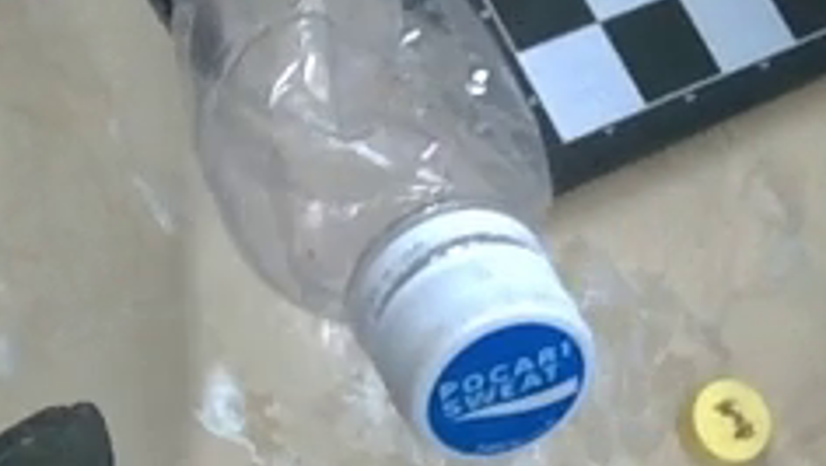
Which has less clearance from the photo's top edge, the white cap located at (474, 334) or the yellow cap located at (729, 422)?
the white cap

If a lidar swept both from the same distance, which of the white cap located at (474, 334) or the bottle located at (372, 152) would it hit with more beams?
the bottle

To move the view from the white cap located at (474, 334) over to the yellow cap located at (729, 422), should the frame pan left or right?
right

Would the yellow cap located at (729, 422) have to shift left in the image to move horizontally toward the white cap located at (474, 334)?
yes

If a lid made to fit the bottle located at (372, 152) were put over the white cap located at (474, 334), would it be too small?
no

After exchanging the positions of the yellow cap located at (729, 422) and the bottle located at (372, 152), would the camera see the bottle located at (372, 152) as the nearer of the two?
no

